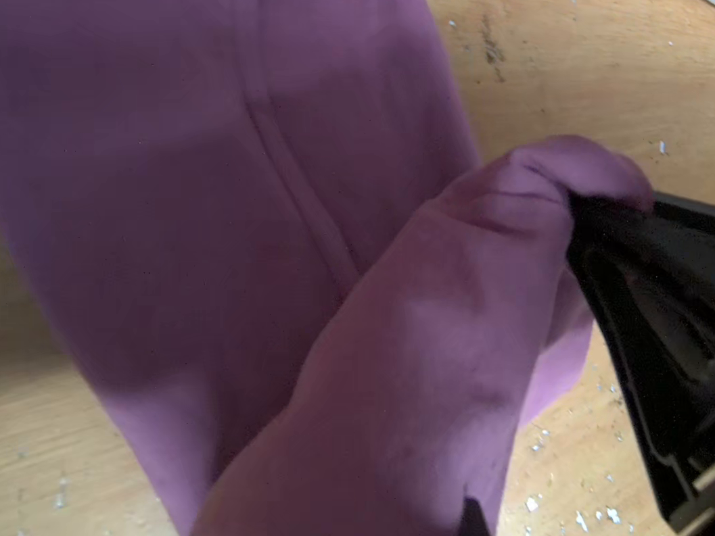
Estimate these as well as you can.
What's the distance from my viewpoint to pixel 587,88?
Answer:
26.1 cm
I'd like to know the distance between pixel 205,10 and pixel 575,19.
Answer:
21.4 cm
pixel 575,19 or pixel 205,10 nearer to camera
Answer:
pixel 205,10
